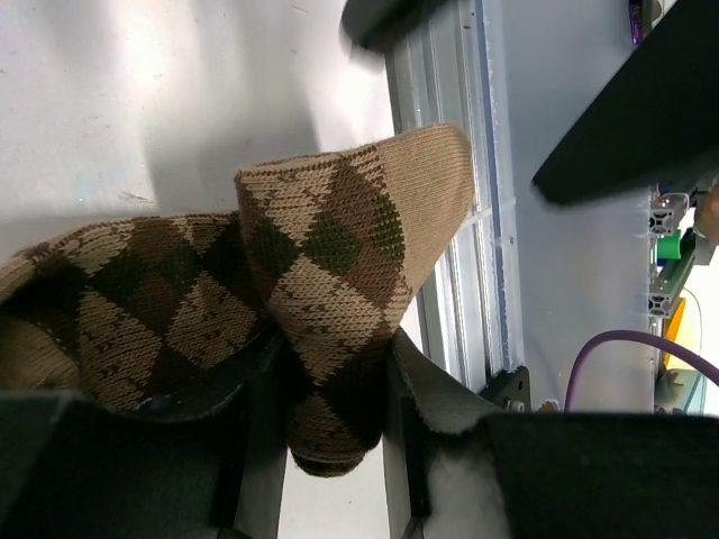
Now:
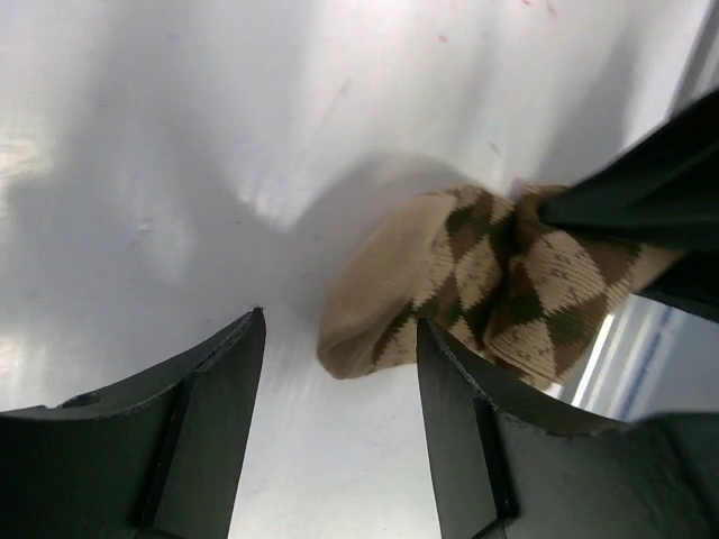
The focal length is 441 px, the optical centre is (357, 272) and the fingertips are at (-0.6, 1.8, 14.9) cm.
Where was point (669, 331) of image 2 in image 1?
[507, 239]
